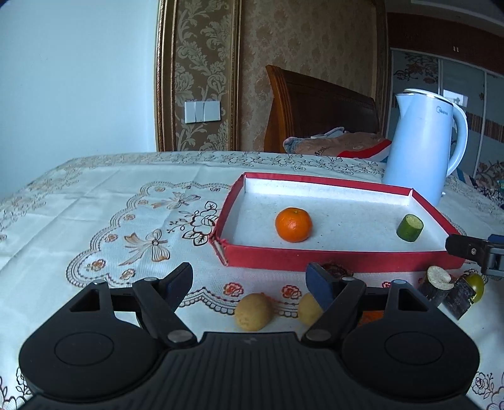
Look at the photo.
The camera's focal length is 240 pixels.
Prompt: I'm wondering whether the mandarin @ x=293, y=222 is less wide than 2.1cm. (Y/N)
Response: N

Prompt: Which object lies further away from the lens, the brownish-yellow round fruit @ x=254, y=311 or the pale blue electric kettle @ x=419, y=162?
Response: the pale blue electric kettle

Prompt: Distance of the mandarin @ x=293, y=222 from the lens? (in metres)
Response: about 0.258m

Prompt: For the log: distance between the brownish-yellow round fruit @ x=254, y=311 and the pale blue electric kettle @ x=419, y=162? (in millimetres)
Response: about 430mm

